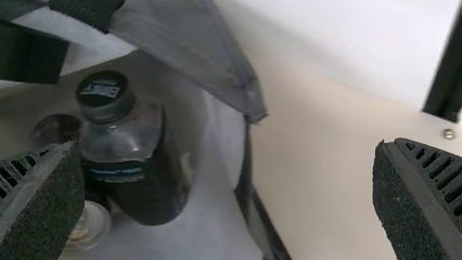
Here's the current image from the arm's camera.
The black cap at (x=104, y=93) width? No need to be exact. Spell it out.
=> Four centimetres.
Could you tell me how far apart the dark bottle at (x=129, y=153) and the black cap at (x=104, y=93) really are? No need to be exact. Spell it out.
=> Five centimetres.
